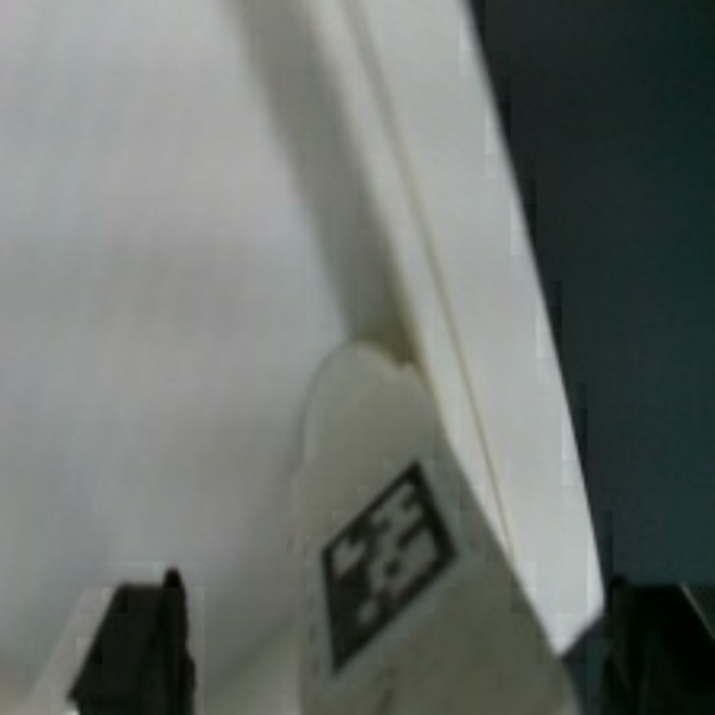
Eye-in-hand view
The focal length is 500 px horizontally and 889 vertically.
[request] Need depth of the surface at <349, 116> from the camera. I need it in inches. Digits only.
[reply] 4.2
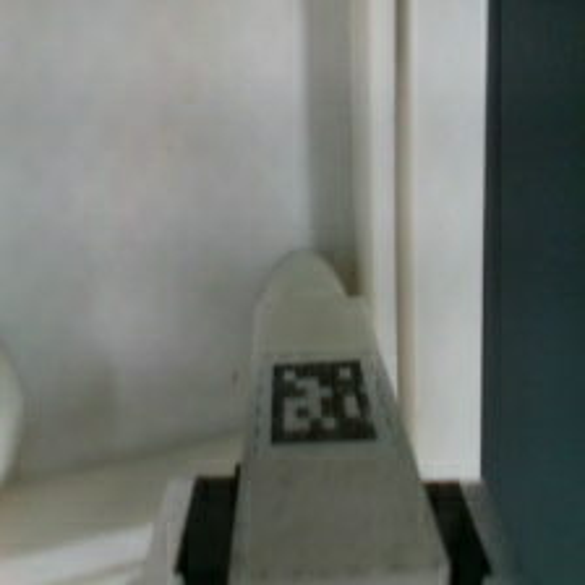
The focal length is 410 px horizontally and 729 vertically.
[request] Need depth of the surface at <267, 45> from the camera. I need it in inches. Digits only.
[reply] 5.3
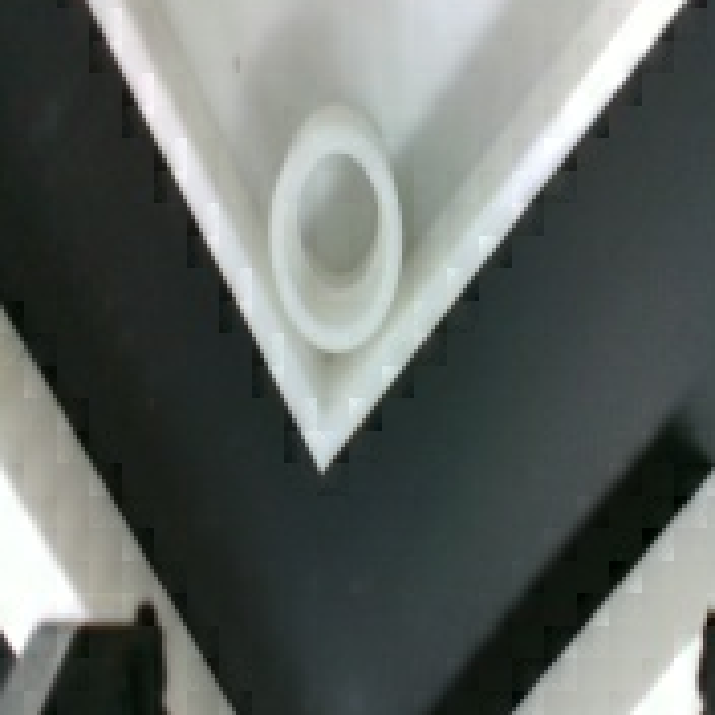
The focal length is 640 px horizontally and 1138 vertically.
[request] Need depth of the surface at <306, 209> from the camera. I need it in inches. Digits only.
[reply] 7.4
